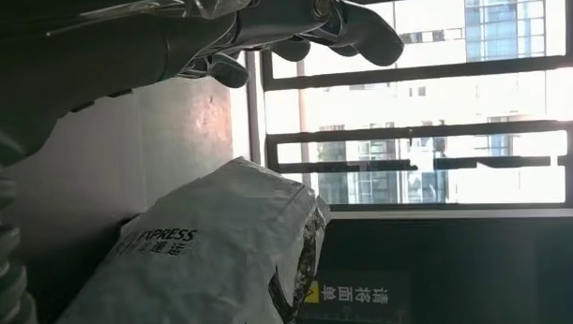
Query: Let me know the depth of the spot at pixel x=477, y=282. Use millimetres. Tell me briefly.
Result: 315 millimetres or so.
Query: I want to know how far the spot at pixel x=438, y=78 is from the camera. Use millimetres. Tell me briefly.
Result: I'd estimate 1908 millimetres.
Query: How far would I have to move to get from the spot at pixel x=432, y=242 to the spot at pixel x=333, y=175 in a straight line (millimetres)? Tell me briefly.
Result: That's roughly 1731 millimetres.
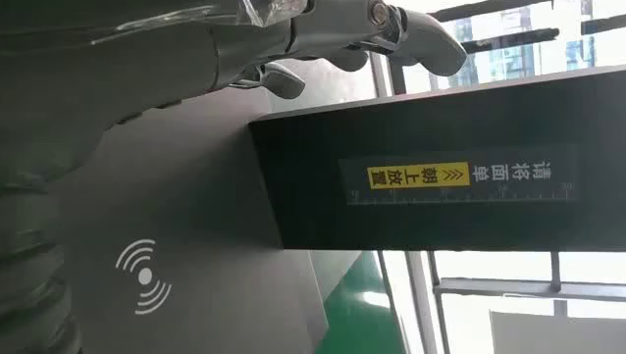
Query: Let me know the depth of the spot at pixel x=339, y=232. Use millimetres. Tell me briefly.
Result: 390 millimetres or so.
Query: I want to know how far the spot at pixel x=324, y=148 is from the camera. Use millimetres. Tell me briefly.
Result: I'd estimate 368 millimetres.
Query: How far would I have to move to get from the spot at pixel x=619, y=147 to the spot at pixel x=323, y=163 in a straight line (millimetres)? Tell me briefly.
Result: That's roughly 225 millimetres.
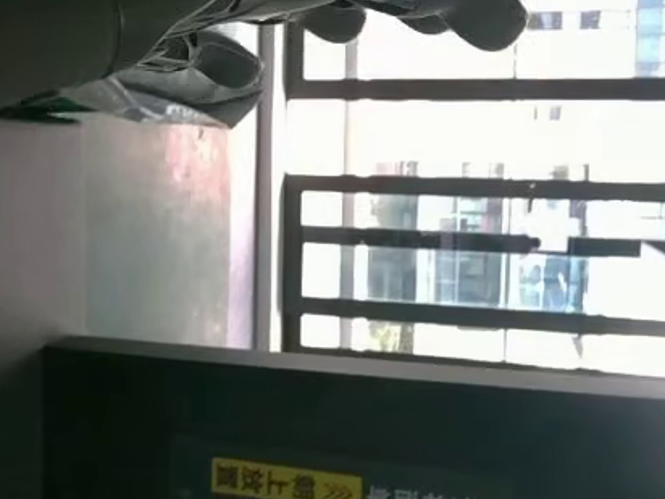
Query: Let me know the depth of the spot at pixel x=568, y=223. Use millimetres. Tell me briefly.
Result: 1966 millimetres or so.
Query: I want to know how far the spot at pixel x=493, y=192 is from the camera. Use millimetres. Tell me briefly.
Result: I'd estimate 1998 millimetres.
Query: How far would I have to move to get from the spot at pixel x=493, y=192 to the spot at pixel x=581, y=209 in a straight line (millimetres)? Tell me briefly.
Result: That's roughly 250 millimetres.
